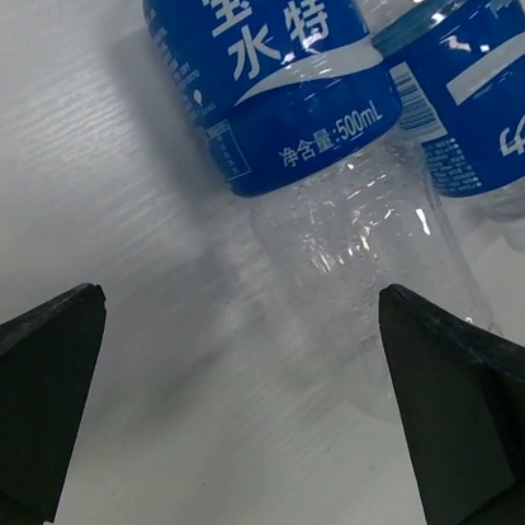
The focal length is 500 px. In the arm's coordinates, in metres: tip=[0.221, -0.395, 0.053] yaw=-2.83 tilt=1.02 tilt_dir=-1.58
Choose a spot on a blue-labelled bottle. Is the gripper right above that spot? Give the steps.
Blue-labelled bottle: at (255, 23)
Spot straight below the gripper: (200, 288)
Gap right in the picture ≈ -0.008 m, ignoring height (the point only appears right of the landing spot because of the viewpoint)
Gap up in the picture ≈ 0.070 m
Picture right, in the arm's axes = (cos(yaw), sin(yaw)) = (cos(-2.83), sin(-2.83)) = (-0.952, -0.307)
Picture up, in the arm's axes = (-sin(yaw), cos(yaw)) = (0.307, -0.952)
Move = gap right · picture right + gap up · picture up = -0.008 · (-0.952, -0.307) + 0.070 · (0.307, -0.952) = (0.029, -0.064) m
Goal = tip + move = (0.221, -0.395) + (0.029, -0.064) = (0.250, -0.459) m
Length of the move = √(0.029² + (-0.064)²) = 0.070 m
Lined up (within 0.02 m)? 0.070 ≥ 0.02, so no
